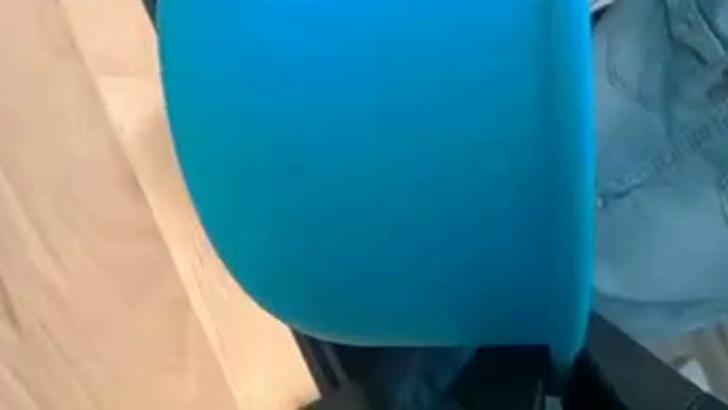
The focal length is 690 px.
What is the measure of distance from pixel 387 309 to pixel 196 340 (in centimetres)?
24.1

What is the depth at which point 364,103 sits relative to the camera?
0.077 meters

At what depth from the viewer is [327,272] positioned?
0.088 meters

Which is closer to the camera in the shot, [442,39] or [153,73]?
[442,39]

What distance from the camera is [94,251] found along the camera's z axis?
303 millimetres

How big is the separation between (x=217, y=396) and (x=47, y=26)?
0.184 metres

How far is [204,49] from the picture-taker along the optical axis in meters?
0.083

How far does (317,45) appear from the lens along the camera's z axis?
77mm

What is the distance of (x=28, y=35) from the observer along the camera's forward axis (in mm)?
331

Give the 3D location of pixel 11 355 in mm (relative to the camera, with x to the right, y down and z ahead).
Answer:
(-122, 53, 263)

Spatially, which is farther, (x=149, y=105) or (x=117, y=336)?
(x=149, y=105)

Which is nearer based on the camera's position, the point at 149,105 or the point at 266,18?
the point at 266,18

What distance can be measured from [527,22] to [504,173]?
0.054ft

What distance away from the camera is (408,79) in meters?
0.075

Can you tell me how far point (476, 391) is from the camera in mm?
72

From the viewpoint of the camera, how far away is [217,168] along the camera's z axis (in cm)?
8.6

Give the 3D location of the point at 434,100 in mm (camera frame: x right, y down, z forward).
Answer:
(8, -11, 74)

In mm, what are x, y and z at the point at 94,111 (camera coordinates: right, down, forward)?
(-119, -42, 335)

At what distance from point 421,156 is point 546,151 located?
1.4 cm

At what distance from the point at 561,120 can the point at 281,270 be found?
0.133 feet

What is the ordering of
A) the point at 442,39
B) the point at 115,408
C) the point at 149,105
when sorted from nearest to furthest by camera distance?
the point at 442,39 → the point at 115,408 → the point at 149,105

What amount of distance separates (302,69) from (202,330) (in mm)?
258

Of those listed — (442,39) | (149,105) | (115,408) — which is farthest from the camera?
(149,105)
